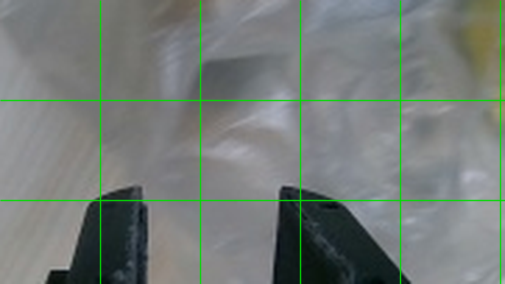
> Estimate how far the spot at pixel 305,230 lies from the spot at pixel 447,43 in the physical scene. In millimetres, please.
roughly 218 mm
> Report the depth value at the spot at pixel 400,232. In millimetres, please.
roughly 281 mm
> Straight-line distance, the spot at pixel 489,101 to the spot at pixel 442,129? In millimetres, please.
roughly 25 mm
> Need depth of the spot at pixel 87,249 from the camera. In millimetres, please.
roughly 84 mm
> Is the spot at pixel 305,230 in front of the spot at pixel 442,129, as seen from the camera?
yes
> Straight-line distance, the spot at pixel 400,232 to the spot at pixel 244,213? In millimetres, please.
roughly 71 mm
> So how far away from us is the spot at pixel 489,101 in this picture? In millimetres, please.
roughly 291 mm
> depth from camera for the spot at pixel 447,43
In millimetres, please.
roughly 292 mm
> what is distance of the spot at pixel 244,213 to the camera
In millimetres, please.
roughly 267 mm
